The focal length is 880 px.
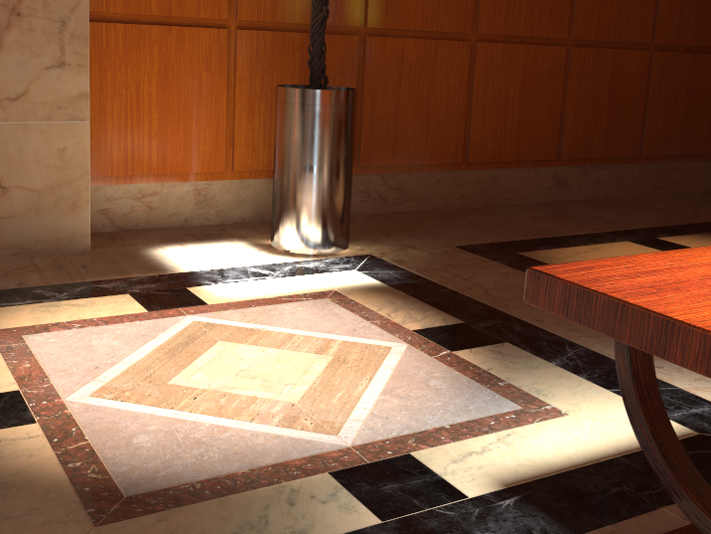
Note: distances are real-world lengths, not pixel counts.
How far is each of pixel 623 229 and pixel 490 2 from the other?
159 cm

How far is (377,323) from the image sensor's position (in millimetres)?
3258

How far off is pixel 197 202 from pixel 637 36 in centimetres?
335

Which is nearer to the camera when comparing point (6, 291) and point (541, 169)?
point (6, 291)

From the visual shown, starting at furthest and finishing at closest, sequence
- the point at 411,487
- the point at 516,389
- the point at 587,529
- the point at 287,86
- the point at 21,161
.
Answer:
the point at 287,86
the point at 21,161
the point at 516,389
the point at 411,487
the point at 587,529

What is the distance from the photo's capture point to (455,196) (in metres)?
5.58

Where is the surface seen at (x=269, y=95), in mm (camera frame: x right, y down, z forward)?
(-465, -924, 4708)

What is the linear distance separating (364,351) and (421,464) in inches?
31.3

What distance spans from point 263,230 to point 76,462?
266 cm

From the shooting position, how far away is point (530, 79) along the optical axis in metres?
5.63

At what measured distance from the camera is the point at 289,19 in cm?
466

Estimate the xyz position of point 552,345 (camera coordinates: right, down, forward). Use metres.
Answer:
(0.69, 0.27, 3.12)

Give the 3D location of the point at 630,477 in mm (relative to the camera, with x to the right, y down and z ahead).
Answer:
(671, 512, 2201)

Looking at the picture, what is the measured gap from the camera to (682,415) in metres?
2.59

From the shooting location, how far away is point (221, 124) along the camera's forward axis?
4.61m

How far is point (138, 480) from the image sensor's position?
206 cm

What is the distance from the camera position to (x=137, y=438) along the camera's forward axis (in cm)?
226

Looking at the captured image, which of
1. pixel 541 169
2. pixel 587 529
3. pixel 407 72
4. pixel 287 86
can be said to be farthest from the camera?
pixel 541 169

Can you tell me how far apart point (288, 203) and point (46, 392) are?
1.90 m

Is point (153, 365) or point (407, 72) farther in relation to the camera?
point (407, 72)

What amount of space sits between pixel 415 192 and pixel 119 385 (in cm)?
313

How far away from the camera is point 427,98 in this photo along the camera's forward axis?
5.25 m
